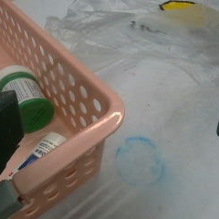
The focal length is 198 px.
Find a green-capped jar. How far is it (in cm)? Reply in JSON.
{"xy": [26, 98], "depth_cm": 16.5}
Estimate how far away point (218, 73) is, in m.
0.268
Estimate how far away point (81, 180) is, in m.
0.149
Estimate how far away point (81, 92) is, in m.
0.136
